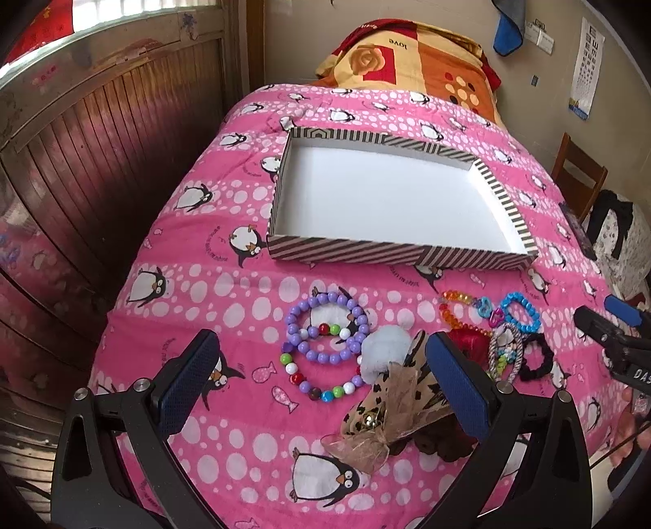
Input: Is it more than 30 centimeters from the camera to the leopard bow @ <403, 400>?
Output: No
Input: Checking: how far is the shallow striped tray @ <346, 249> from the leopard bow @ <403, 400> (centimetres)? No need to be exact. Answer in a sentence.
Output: I get 14 centimeters.
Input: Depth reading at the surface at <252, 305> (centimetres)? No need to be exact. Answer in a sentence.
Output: I'd say 22 centimeters.
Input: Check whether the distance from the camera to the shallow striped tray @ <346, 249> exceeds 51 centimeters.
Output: No
